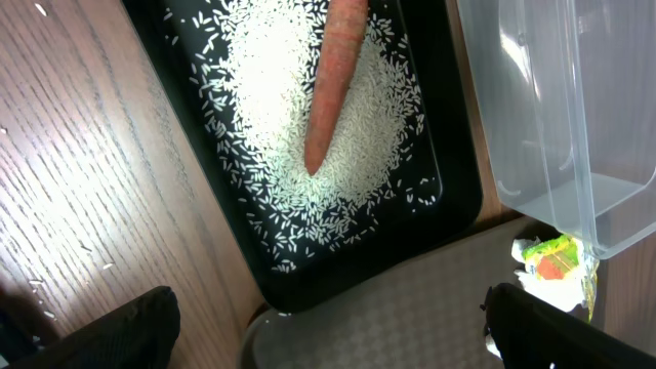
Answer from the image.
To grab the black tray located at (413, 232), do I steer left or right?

Right

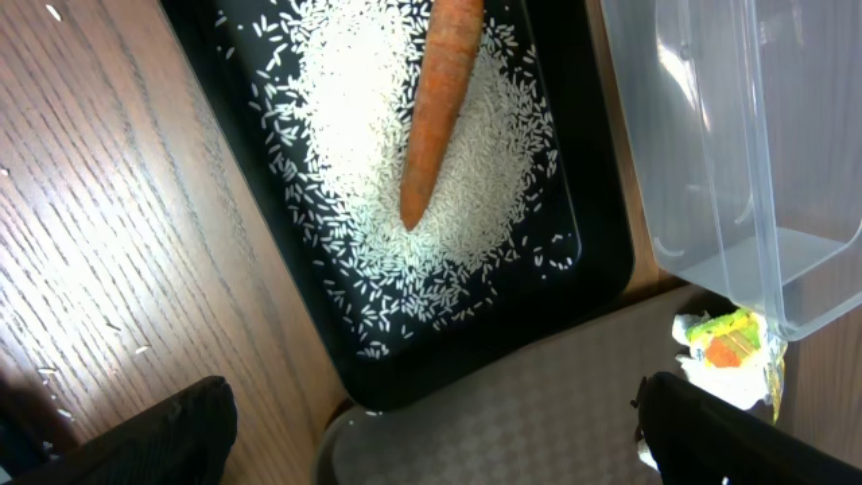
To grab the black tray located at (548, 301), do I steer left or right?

Right

